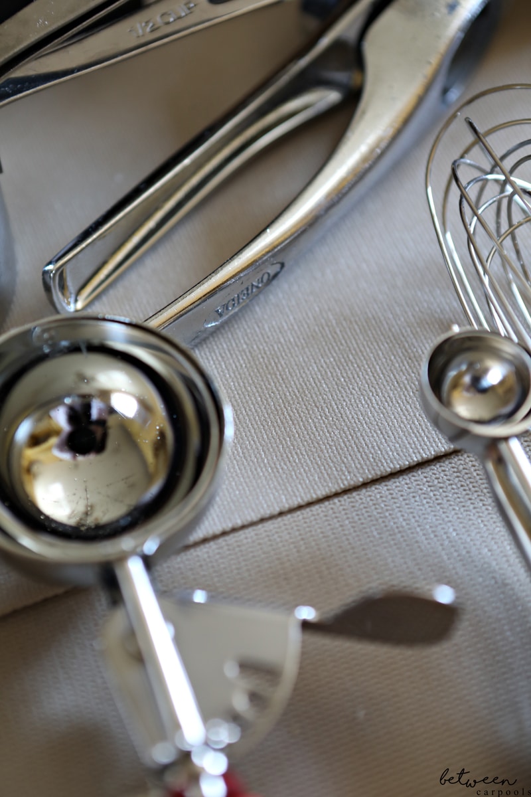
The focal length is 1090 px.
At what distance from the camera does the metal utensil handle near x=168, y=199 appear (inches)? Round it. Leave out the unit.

12

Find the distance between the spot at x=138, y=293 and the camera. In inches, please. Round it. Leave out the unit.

12

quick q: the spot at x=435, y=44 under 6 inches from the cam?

nope

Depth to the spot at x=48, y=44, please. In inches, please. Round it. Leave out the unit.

11

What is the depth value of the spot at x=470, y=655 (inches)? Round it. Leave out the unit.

10

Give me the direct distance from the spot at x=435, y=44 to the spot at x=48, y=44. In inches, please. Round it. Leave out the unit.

5

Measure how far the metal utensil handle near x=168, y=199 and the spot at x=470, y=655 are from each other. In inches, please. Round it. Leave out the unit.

6

